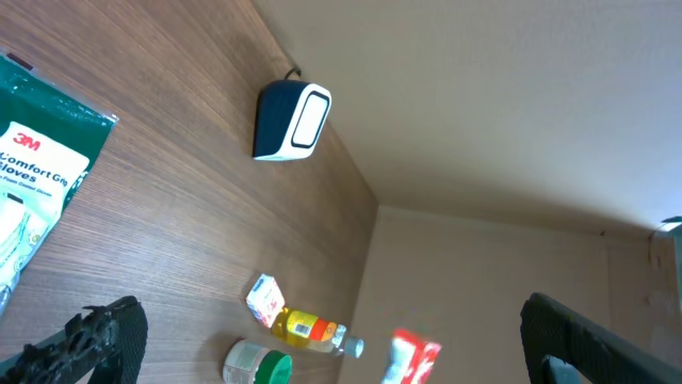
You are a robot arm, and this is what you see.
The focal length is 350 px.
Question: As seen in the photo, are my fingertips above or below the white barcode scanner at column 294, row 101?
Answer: In the photo, the fingertips are below the white barcode scanner at column 294, row 101.

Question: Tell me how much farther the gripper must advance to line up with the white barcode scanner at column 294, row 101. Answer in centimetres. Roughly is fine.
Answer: Moving straight along its axis, the tool tip reaches the level of the white barcode scanner at column 294, row 101 after 40cm.

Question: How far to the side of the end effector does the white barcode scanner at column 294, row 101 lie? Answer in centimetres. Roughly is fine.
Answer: The horizontal offset in the image from the tool tip to the white barcode scanner at column 294, row 101 is 6cm to the left.

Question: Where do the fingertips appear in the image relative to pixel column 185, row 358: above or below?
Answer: In the image, the fingertips are above pixel column 185, row 358.

